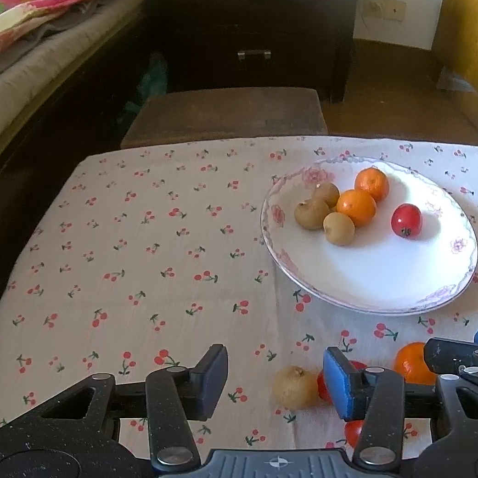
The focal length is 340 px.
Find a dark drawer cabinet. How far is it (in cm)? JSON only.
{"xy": [254, 25], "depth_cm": 75.0}
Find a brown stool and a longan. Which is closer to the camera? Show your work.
Brown stool: at (229, 114), depth ≈ 44.2 cm
Longan: at (294, 386), depth ≈ 19.9 cm
Compare the depths: 19.9 < 44.2
Answer: longan
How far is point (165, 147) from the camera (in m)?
0.40
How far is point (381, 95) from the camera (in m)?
1.03
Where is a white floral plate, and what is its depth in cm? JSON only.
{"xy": [376, 282], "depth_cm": 26.9}
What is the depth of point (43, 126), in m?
0.35
